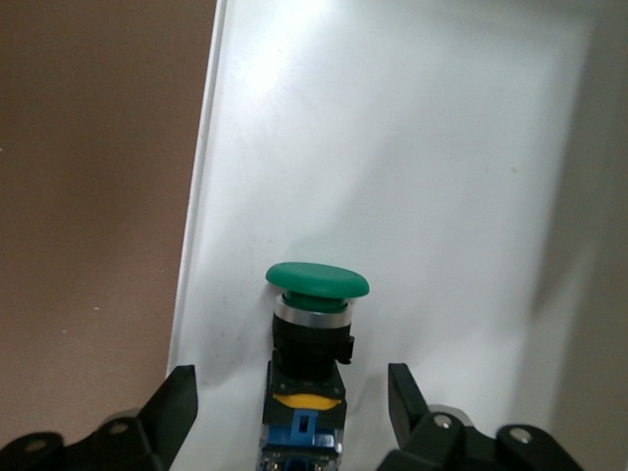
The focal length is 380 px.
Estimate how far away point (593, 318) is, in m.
0.174
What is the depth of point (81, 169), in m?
0.228
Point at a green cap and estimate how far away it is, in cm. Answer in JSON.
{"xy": [319, 288], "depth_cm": 13.2}
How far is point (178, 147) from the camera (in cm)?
23.1
